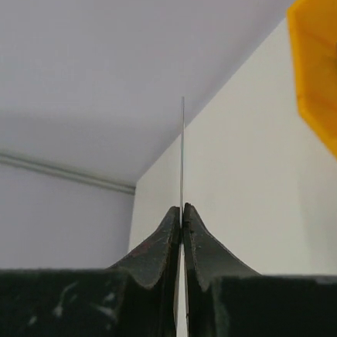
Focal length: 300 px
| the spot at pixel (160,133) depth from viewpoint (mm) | 771 |
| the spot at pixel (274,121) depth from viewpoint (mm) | 418 |
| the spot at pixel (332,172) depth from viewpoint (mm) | 304 |
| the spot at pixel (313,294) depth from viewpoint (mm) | 31 |
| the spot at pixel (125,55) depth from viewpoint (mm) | 579 |
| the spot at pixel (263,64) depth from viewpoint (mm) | 481 |
